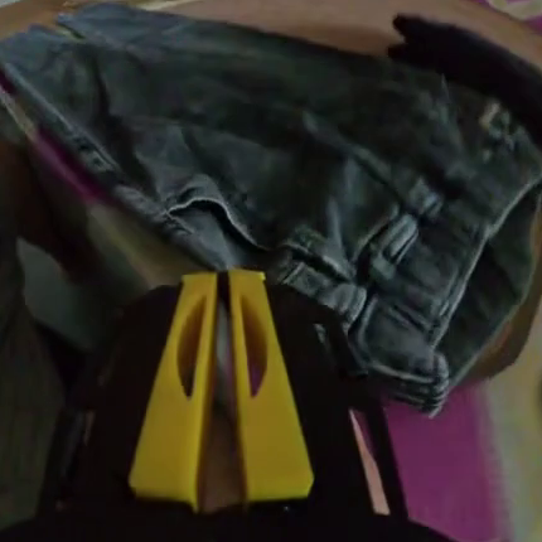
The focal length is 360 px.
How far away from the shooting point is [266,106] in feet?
1.376

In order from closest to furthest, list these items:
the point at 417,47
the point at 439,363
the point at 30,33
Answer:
the point at 439,363
the point at 417,47
the point at 30,33

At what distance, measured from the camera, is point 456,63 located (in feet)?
1.480

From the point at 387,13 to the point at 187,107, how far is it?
2.649ft

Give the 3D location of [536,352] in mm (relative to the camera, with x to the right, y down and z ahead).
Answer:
(247, 73, 278)

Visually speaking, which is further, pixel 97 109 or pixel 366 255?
pixel 97 109

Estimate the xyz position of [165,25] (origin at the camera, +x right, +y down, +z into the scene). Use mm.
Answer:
(-207, -514, 624)

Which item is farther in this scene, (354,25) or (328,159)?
(354,25)

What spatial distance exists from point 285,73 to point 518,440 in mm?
530

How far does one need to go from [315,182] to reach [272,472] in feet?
1.002

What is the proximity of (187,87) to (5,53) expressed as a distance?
55.1 cm

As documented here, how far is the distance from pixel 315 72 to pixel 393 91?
123 millimetres

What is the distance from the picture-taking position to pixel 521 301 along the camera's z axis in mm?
286

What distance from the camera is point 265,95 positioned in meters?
0.444

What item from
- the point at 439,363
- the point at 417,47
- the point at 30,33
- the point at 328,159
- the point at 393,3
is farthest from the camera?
the point at 393,3

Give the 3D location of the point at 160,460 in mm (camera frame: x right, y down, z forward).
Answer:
(-20, 36, 60)

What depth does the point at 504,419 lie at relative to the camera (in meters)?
0.243

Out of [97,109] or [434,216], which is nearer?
[434,216]

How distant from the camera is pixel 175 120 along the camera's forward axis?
0.408m

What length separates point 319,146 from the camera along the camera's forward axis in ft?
1.192

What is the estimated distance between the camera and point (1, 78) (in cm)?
53.7

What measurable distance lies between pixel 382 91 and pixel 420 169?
172 millimetres

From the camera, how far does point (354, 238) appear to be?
0.300m
